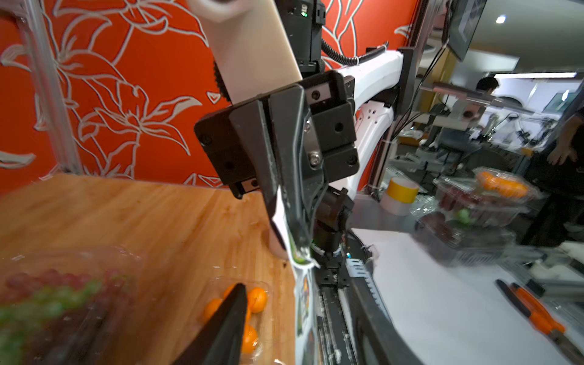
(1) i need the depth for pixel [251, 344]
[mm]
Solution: 271 millimeters
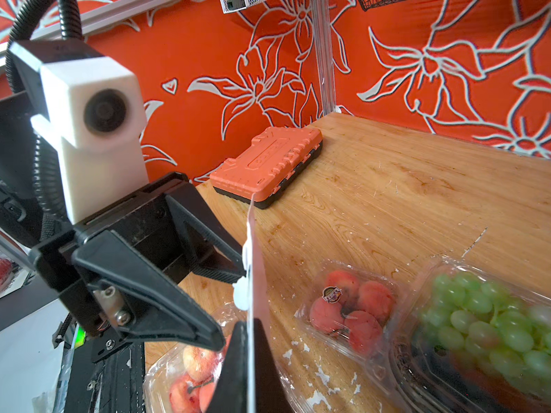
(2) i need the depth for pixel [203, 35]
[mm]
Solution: 579 millimeters
